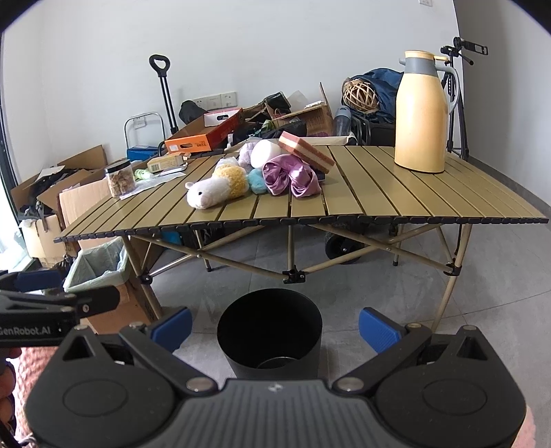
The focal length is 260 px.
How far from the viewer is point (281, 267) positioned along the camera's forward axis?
110.0 centimetres

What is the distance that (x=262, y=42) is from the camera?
104.6 cm

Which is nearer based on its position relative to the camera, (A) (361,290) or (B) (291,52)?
(A) (361,290)

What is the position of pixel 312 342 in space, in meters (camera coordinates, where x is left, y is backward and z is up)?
(-0.080, -0.553, -0.212)

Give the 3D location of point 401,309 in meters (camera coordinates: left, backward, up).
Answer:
(-0.439, -0.819, -0.217)

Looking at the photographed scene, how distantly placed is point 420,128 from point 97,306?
664mm

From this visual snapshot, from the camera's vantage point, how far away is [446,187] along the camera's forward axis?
461 millimetres

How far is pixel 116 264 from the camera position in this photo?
775mm

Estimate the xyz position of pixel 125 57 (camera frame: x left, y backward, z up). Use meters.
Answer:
(0.943, -1.041, 1.189)

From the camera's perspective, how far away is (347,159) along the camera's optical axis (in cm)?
66.9

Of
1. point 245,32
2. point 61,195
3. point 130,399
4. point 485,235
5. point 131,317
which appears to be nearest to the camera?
point 130,399

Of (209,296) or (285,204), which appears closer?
(285,204)

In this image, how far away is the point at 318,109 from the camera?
0.911 metres

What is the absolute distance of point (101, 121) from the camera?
1.265m

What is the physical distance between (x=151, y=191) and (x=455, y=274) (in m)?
0.802

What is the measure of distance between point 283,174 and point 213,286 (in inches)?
27.89

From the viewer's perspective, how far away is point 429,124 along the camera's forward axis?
475 millimetres

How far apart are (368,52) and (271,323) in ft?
4.596

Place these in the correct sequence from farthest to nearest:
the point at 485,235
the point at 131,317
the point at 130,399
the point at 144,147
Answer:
the point at 144,147 > the point at 485,235 > the point at 131,317 > the point at 130,399

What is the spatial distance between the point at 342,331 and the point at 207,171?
0.646 m

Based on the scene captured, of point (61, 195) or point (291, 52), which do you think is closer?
point (61, 195)

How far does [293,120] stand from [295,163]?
2.045 ft

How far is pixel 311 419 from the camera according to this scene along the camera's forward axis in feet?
0.146
